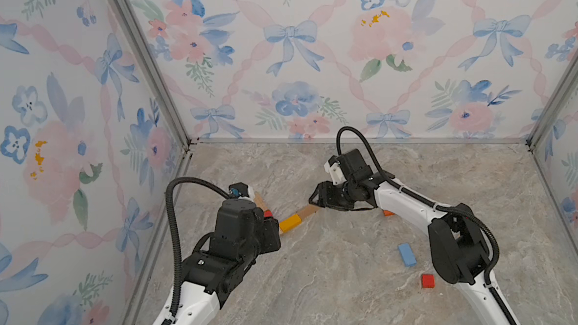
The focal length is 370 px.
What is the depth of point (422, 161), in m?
1.185
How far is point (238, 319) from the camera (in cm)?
86.6
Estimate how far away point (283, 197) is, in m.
1.094
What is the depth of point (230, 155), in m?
1.195
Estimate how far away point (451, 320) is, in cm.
87.2
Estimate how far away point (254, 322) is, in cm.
86.0
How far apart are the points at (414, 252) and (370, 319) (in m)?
0.220
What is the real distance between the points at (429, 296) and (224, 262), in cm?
54.0
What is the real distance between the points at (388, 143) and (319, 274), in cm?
52.1
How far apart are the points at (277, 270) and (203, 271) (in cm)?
41.0
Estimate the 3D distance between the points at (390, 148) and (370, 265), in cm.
43.0
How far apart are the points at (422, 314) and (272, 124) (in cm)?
74.7
